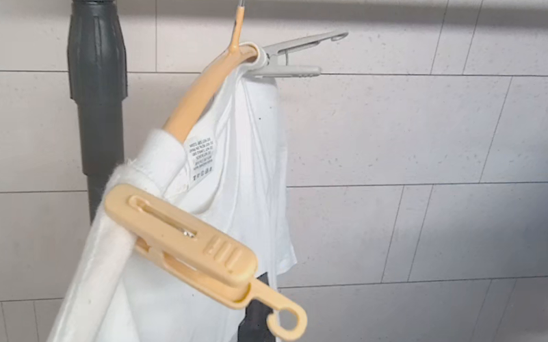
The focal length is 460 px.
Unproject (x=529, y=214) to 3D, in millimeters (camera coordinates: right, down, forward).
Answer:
(311, 55, 644)

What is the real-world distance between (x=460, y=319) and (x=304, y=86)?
0.39 meters

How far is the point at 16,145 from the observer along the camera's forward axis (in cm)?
44.0

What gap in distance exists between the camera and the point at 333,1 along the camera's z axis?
19.20 inches

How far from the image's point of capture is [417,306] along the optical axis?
648mm

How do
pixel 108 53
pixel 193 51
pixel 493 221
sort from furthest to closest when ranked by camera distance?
1. pixel 493 221
2. pixel 193 51
3. pixel 108 53

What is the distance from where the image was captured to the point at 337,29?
1.633 ft

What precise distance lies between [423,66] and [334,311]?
300 mm

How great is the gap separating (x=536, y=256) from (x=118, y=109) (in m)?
0.61

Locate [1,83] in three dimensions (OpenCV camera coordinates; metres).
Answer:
(-0.270, -0.082, 0.418)

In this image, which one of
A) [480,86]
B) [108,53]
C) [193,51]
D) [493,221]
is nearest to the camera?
[108,53]

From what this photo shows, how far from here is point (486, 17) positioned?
0.54 m

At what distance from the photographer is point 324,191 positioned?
0.56m

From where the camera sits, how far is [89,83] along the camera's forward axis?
0.24 m

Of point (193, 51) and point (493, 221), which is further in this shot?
point (493, 221)

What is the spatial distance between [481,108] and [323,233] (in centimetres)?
21.8

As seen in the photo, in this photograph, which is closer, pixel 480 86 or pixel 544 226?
pixel 480 86

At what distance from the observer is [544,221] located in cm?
65.4

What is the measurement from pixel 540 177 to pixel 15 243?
2.068ft

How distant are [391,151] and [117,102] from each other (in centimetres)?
37.9

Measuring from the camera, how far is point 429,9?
519mm

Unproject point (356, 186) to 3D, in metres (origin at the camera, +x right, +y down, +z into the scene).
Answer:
(0.090, 0.020, 0.565)
